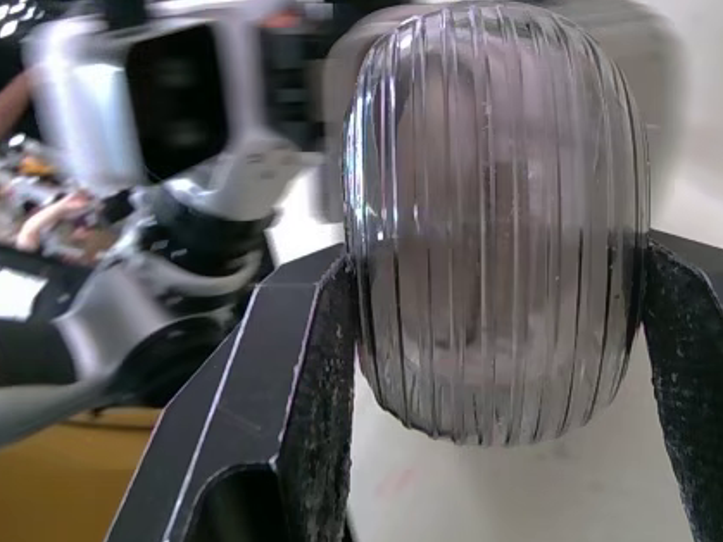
- the soap case located at (496, 221) z-depth: 84 mm
- est. length of the soap case located at (496, 221): 62 mm
- the soap case located at (496, 221) breadth: 41 mm
